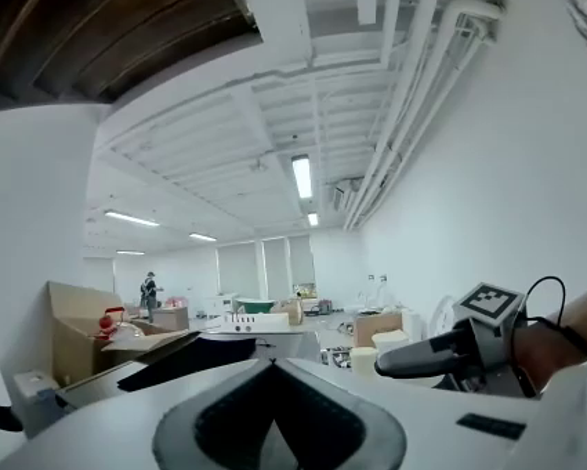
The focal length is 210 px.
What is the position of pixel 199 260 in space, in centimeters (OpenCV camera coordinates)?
(-243.6, 63.6, 505.5)

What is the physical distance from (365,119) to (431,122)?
0.688 meters

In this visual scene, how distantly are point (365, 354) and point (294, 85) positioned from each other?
275.5 cm

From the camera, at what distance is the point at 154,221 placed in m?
3.593

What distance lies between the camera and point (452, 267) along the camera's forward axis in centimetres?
177.3

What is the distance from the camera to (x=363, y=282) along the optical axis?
198.87 inches

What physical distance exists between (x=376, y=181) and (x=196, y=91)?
261.2 centimetres

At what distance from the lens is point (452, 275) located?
1.774 metres

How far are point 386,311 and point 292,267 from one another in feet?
8.962

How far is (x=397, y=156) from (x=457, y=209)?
1175mm

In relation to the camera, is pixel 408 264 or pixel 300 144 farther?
pixel 408 264

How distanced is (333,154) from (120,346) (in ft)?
9.860

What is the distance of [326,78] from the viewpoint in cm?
157.3

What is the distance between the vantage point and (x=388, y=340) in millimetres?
2361

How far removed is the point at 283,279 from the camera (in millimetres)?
5145

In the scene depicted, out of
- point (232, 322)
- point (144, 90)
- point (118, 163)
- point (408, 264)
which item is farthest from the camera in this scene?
point (232, 322)

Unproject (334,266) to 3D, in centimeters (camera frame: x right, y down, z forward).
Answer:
(103.9, 76.5, 513.4)

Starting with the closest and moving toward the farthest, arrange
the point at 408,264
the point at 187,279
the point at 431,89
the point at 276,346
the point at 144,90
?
the point at 276,346 < the point at 144,90 < the point at 431,89 < the point at 408,264 < the point at 187,279

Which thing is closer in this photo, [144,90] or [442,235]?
[144,90]

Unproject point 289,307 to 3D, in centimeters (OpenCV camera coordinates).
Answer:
(-9.1, 184.9, 510.3)

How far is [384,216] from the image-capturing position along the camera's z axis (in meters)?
3.745

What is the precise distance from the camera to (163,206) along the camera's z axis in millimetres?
3548

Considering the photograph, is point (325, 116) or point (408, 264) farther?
point (408, 264)
